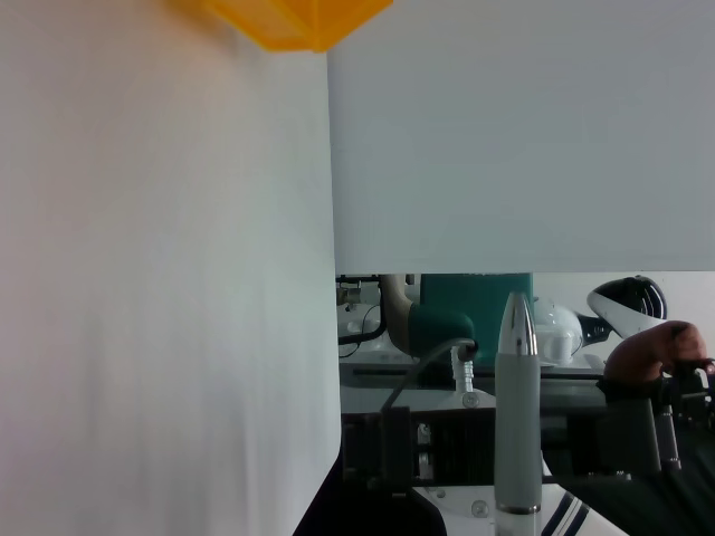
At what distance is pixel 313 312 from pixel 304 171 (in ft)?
0.45

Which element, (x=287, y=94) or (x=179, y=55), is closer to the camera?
(x=179, y=55)

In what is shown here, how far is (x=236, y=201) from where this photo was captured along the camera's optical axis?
46.4cm

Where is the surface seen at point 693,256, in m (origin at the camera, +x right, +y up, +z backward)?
(0.359, 0.015, -0.718)

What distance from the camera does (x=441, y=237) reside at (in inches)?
30.35

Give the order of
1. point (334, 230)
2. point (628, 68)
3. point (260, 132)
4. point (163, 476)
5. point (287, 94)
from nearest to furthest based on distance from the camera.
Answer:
point (163, 476) < point (260, 132) < point (287, 94) < point (628, 68) < point (334, 230)

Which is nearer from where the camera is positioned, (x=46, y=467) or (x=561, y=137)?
(x=46, y=467)

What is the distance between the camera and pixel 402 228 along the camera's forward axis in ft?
2.55

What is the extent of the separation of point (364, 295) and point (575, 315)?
29.88 inches

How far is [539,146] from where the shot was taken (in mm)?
732

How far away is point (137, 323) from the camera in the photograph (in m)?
0.33

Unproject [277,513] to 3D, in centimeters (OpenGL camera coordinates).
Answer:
(-5.7, -19.2, -54.1)

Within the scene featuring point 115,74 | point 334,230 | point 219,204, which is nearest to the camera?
point 115,74

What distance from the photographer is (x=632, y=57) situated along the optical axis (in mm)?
700

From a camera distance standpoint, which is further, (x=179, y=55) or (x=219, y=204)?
(x=219, y=204)

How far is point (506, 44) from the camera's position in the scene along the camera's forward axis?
0.72 metres

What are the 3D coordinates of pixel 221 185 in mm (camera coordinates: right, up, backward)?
(-83, 55, -440)

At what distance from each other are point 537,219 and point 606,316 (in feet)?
4.72

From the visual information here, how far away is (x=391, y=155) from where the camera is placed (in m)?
0.77

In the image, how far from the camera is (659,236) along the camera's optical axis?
72.2 cm

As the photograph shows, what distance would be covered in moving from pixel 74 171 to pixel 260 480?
0.30 metres

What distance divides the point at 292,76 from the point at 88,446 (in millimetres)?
410

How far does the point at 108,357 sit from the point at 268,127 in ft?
0.93
